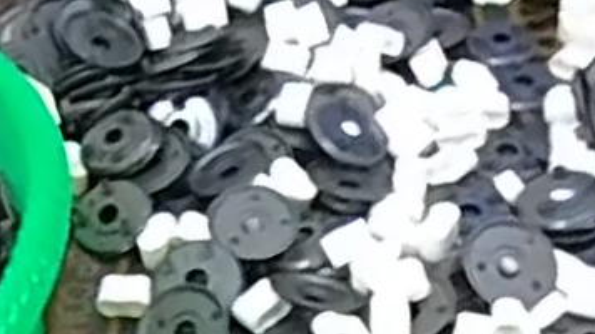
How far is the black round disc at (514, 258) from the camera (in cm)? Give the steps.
Opposite edges: (460, 262), (556, 262)
Physical span ~ 4.3 cm
Span in pixels = 556 - 460 = 96 px
Focal length ~ 1050 px
Depth = focal length * physical span / span in pixels = 1050 * 4.3 / 96 = 47.0 cm
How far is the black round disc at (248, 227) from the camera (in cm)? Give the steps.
Opposite edges: (209, 223), (299, 223)
Physical span ~ 4.3 cm
Span in pixels = 299 - 209 = 90 px
Depth = focal length * physical span / span in pixels = 1050 * 4.3 / 90 = 50.2 cm
